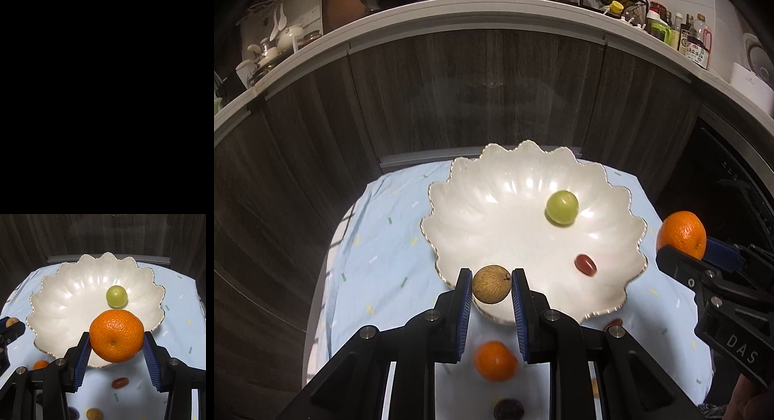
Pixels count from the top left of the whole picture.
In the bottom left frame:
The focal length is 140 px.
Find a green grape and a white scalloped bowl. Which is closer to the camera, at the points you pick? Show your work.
Green grape: pixel (116, 295), depth ≈ 29.4 cm
White scalloped bowl: pixel (69, 301), depth ≈ 33.9 cm
Compare the depths: 29.4 < 33.9
Closer to the camera: green grape
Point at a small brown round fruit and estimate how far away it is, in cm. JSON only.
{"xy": [12, 322], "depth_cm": 14.2}
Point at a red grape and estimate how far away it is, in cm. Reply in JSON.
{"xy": [119, 382], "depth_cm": 20.6}
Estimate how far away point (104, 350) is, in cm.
10.2
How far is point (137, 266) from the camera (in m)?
0.328
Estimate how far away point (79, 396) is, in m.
0.199
